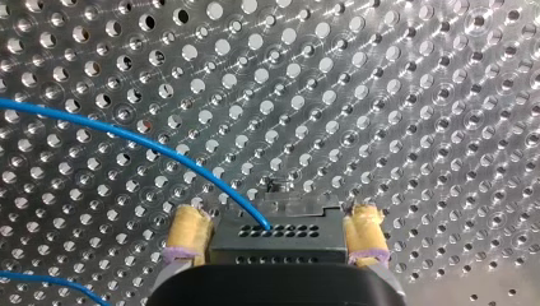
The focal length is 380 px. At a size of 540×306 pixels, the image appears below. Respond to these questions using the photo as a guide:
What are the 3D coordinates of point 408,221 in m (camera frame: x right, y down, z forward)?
(0.097, 0.041, 0.272)

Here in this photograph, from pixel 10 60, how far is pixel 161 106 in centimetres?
8.9

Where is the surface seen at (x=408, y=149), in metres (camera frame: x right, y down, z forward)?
(0.089, -0.009, 0.250)

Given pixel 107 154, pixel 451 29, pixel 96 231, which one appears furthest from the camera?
pixel 96 231

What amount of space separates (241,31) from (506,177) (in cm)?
20.0

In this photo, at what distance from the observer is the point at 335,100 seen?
236 mm

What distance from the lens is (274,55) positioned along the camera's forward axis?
225mm

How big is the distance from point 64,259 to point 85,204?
52 mm

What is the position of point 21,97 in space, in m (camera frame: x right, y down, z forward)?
(-0.152, -0.040, 0.233)

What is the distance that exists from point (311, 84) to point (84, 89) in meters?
0.137

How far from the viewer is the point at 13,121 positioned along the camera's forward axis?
240 millimetres

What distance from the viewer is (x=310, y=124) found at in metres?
0.241

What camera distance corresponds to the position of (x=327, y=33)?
0.221 m

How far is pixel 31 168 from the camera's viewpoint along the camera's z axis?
25.3cm

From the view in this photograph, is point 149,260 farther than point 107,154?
Yes

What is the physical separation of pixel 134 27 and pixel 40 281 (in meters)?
0.197

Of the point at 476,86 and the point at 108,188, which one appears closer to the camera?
the point at 476,86

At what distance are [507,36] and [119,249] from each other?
28.8 centimetres

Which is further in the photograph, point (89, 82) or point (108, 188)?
point (108, 188)

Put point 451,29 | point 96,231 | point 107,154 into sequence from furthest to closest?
point 96,231, point 107,154, point 451,29

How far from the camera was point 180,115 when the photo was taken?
9.39 inches

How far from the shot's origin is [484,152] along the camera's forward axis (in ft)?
0.832

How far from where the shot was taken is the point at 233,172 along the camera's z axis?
10.00 inches
